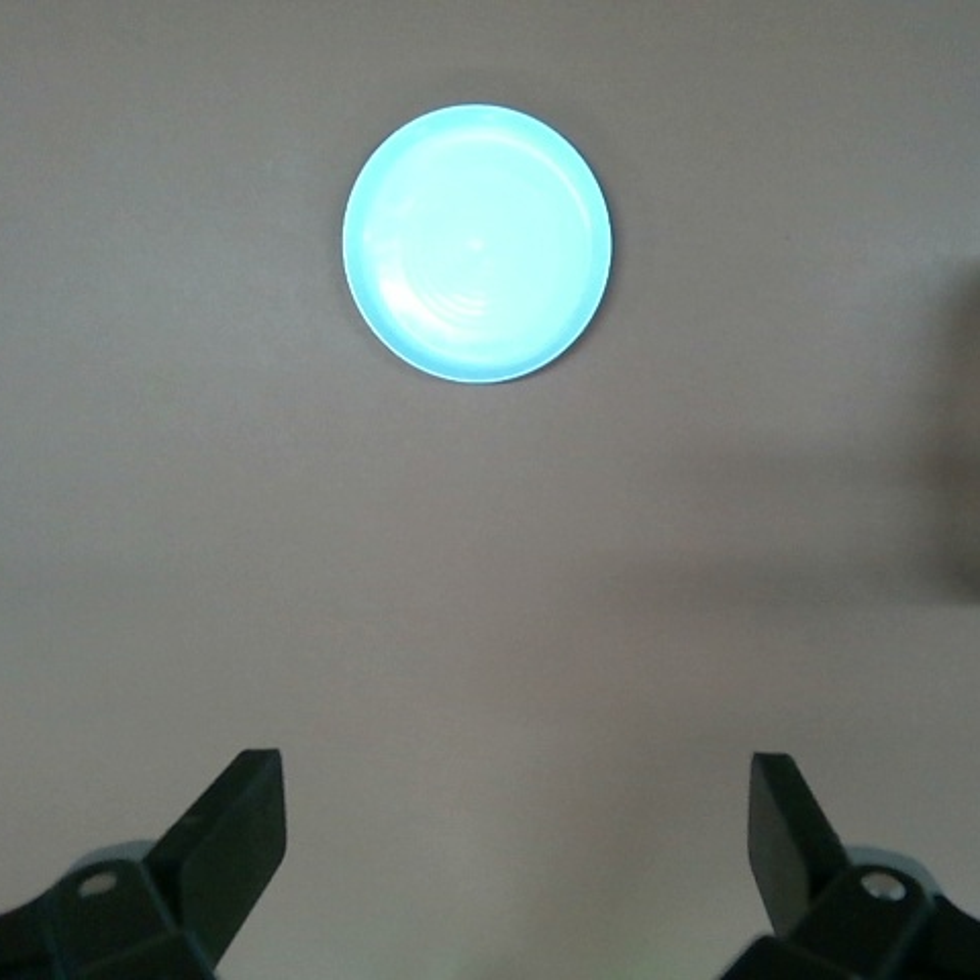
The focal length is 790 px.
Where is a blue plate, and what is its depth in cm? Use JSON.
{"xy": [474, 225], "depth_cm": 55.6}
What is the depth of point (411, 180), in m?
0.549
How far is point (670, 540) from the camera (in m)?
0.594
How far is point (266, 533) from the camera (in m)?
0.594
